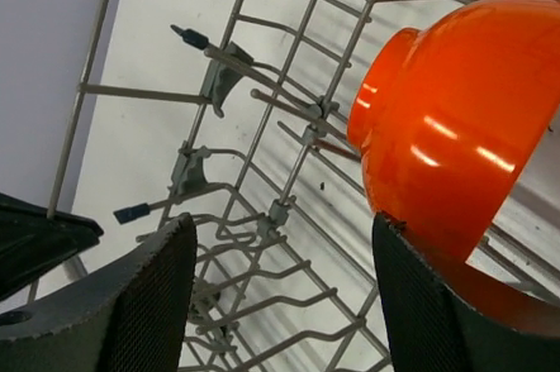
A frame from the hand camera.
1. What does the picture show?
A gripper's dark fingers reach toward a shiny, rounded item resting in a grey wire rack.
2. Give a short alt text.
Gripper over a wire rack
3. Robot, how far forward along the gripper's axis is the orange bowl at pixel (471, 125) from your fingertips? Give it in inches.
0.3 inches.
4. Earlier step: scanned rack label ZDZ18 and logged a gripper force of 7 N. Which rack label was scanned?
The scanned rack label was ZDZ18.
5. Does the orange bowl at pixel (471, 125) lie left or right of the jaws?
For the orange bowl at pixel (471, 125), it's right.
